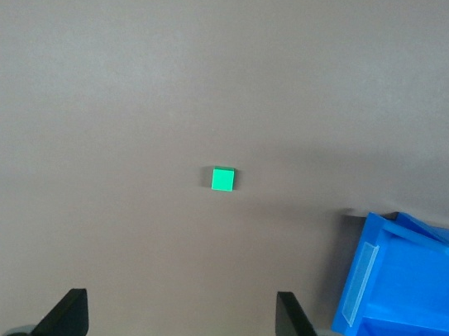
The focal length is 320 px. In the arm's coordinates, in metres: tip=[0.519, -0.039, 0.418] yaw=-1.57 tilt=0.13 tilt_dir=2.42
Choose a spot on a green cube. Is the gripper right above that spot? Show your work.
Green cube: pixel (222, 175)
Going straight down, the gripper lands at: (215, 185)
Gap right in the picture ~ 0.011 m
Gap up in the picture ~ 0.017 m
Picture right, in the arm's axes = (cos(yaw), sin(yaw)) = (cos(-1.57), sin(-1.57)) = (0.001, -1.000)
Picture up, in the arm's axes = (-sin(yaw), cos(yaw)) = (1.000, 0.001)
Move = gap right * picture right + gap up * picture up = 0.011 * (0.001, -1.000) + 0.017 * (1.000, 0.001) = (0.017, -0.011) m
Goal = tip + move = (0.519, -0.039) + (0.017, -0.011) = (0.536, -0.050) m
Length of the move = sqrt(0.017**2 + (-0.011)**2) = 0.02025 m
Lined up (within 0.02 m)? 0.02025 >= 0.02, so no
